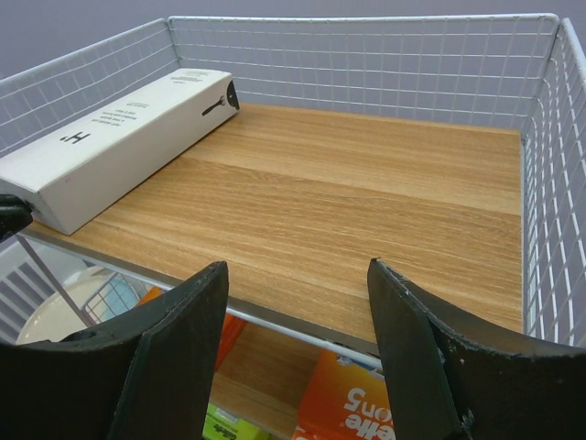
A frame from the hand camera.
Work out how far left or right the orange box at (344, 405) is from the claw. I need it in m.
right: 0.033
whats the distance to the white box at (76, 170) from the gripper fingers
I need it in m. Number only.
0.139
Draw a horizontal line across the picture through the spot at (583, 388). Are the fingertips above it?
yes
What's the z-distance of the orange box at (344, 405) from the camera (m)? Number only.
0.253
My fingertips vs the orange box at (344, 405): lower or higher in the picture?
higher
